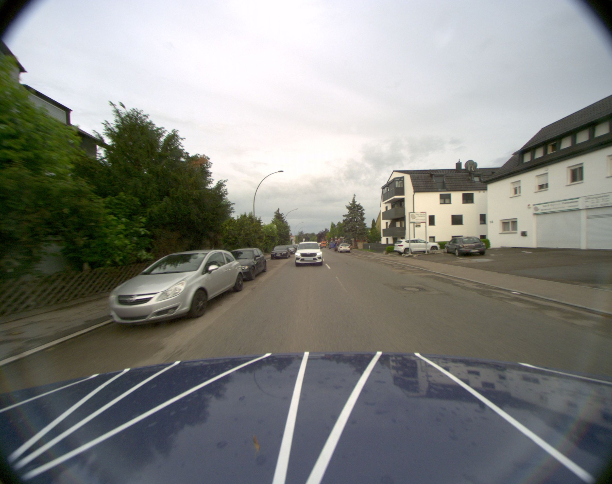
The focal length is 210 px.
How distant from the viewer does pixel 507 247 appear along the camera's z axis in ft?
66.4

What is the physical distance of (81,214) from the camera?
5757mm

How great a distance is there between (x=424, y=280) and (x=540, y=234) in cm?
1627

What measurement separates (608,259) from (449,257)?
7.33m

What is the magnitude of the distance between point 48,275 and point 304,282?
8320 millimetres

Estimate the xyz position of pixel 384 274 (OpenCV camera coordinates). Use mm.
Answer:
(3962, 1556, 10981)

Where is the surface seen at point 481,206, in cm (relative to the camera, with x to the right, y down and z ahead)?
(2279, -501, 2817)

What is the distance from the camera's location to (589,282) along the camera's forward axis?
7.38 metres

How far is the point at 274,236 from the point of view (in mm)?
33160

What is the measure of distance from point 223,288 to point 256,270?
4.15 m

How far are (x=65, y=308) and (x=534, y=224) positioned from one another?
28.2 metres

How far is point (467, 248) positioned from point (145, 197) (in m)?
19.8

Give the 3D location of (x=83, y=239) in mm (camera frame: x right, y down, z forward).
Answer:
(-6536, -135, 6270)

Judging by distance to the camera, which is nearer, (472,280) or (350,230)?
(472,280)

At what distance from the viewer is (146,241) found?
28.0 feet

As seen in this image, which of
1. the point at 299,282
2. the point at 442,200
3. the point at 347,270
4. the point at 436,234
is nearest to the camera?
the point at 299,282

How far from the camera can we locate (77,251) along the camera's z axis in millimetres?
6988

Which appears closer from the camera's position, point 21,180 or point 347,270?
point 21,180

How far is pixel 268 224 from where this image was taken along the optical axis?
112 ft

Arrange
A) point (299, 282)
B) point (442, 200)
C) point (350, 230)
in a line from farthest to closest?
point (350, 230) > point (442, 200) > point (299, 282)

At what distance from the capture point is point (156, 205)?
8875mm

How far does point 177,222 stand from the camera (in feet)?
31.7

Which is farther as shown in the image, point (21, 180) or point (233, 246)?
point (233, 246)
